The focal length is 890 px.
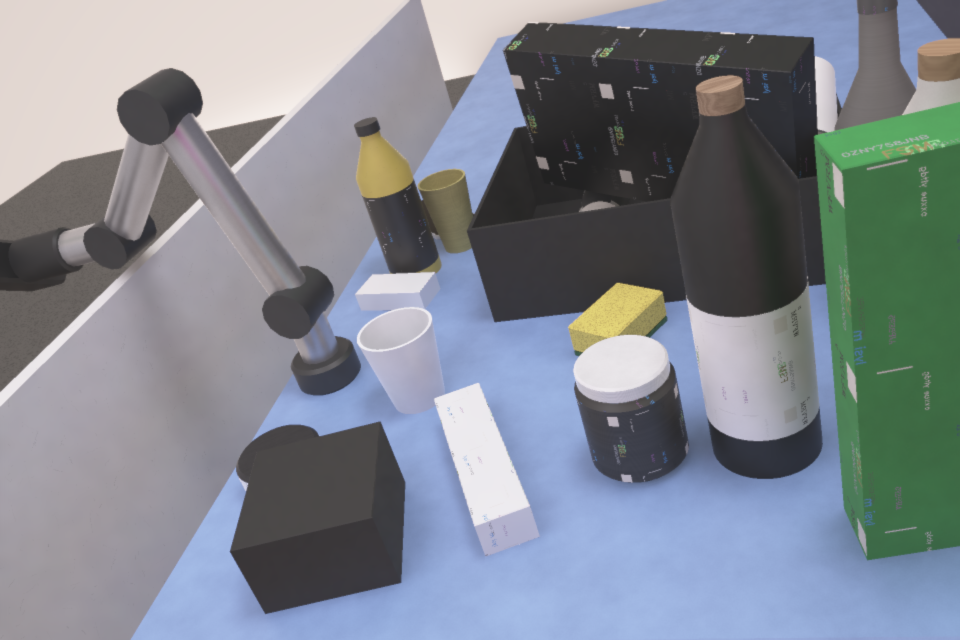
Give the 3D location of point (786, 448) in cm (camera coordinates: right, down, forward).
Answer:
(23.7, 10.0, 69.1)

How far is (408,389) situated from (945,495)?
48.8 centimetres

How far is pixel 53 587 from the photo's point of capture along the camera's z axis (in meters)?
0.884

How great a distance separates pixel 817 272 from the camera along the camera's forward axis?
909 mm

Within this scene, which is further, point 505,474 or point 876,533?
point 505,474

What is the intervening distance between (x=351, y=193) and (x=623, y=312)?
87.8 centimetres

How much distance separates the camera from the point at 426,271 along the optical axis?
1160 millimetres

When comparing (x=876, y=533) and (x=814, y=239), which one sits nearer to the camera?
(x=876, y=533)

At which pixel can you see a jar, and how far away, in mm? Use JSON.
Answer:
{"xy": [631, 408], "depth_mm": 697}

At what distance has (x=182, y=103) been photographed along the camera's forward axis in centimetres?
86.2

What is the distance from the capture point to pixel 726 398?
68.1 centimetres

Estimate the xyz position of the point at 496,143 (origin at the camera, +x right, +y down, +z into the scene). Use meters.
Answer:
(0.028, -0.304, 1.535)

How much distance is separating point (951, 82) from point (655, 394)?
29.8 centimetres

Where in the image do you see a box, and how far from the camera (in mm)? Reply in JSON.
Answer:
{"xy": [322, 519], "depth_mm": 693}

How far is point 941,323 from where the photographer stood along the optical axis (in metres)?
0.517

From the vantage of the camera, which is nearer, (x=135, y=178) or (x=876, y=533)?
(x=876, y=533)

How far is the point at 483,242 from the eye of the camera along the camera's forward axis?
97.0 centimetres

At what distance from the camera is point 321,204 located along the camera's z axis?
153.5 centimetres

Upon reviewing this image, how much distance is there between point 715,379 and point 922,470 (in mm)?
158
